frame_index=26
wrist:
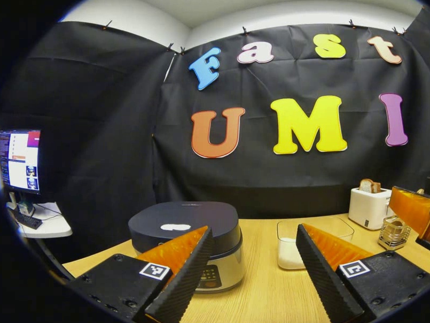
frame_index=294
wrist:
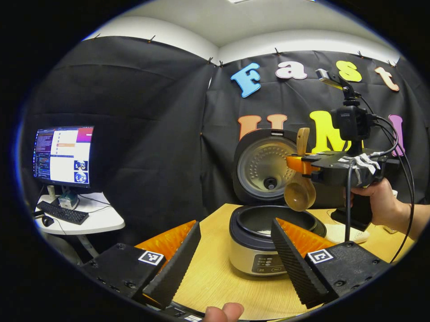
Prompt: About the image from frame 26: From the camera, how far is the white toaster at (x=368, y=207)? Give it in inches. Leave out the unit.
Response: 15.2

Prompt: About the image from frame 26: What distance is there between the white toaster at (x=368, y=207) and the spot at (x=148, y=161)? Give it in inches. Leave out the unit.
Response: 45.0

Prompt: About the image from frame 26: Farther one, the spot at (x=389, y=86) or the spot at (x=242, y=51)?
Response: spot at (x=242, y=51)

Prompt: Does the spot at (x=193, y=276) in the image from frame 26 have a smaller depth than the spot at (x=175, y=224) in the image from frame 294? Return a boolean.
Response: true

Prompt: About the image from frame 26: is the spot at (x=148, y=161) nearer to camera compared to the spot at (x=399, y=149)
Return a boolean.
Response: false

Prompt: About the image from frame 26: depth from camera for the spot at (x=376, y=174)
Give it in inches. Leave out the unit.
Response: 18.9

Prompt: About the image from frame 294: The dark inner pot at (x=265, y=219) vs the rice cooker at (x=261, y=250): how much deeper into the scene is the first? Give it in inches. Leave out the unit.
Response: 7.4

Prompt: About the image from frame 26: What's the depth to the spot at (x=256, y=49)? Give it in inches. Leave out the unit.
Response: 30.9

